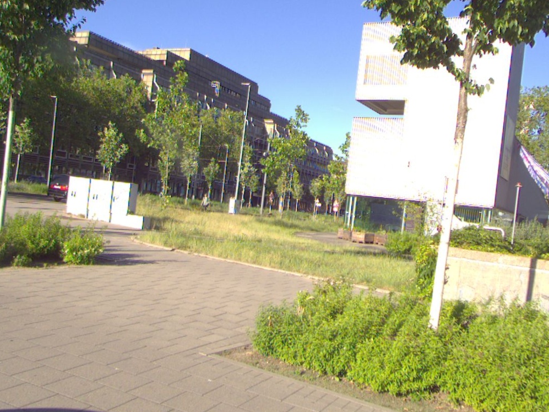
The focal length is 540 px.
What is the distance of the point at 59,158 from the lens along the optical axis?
8103 centimetres

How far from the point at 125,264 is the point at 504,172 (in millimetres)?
28168

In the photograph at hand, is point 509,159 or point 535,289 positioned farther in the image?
point 509,159

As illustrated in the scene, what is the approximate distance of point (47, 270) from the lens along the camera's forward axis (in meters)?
8.00

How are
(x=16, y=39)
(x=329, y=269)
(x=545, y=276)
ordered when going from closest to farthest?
(x=545, y=276), (x=16, y=39), (x=329, y=269)

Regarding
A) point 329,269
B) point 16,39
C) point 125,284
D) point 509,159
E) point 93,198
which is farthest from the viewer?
point 509,159

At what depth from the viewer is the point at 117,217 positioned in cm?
1928

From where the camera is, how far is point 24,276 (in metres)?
7.34

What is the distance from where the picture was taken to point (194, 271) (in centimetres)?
932

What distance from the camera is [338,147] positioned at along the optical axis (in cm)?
4833

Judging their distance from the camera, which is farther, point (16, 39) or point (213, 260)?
point (213, 260)

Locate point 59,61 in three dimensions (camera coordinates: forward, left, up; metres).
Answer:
(9.15, 3.53, 2.28)

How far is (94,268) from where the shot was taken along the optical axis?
8.59 metres

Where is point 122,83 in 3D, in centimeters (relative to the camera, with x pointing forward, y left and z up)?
(7922, 2175, 1692)

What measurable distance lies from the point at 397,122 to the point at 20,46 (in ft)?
92.1

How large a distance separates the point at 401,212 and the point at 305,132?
630 inches

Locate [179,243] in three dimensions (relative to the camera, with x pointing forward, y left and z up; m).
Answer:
(12.56, 2.17, -0.84)

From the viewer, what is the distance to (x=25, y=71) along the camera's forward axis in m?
9.11

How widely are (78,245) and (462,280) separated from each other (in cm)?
610

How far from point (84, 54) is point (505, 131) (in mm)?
27614

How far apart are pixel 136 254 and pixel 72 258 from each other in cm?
207

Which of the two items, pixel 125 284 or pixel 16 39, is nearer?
pixel 125 284

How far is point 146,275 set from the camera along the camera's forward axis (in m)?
8.41
